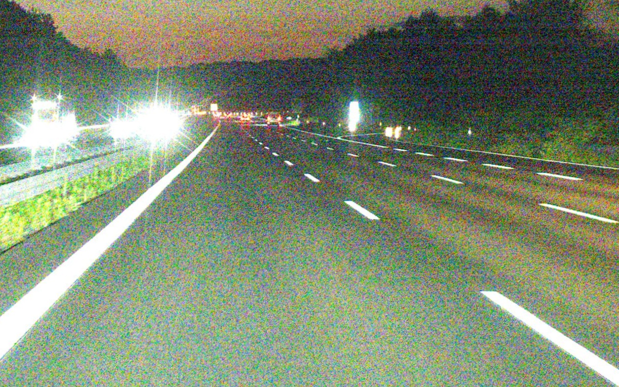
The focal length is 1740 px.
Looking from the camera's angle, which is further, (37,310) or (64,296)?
(64,296)

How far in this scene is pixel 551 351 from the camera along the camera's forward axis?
11.9 m

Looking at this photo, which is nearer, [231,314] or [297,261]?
[231,314]

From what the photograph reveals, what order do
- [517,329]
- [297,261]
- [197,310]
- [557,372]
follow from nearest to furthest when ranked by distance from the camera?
1. [557,372]
2. [517,329]
3. [197,310]
4. [297,261]

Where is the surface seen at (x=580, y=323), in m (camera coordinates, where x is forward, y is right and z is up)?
(13.70, 2.11, -1.01)

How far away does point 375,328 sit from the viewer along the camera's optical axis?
13.1 metres

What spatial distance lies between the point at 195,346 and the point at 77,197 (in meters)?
18.6

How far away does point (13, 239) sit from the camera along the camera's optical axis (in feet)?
70.9

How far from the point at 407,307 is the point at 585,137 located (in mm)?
63223

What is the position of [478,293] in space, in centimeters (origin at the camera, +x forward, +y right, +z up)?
(1584, 154, -90)

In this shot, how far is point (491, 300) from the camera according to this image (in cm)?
1524

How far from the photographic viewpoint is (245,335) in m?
12.6

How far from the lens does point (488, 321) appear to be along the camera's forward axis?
536 inches

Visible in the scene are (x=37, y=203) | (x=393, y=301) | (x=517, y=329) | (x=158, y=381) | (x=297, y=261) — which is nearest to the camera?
(x=158, y=381)

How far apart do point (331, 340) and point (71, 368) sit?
2197mm

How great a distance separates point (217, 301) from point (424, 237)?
8.75 m

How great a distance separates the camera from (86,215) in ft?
90.8

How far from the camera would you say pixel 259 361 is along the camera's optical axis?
11.2 metres

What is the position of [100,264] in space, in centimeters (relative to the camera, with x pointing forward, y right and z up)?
(1848, -223, -75)

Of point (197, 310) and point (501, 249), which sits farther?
point (501, 249)

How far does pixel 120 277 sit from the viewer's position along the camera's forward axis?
16.8 meters

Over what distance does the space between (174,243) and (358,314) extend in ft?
25.7

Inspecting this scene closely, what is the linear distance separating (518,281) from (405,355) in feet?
19.0
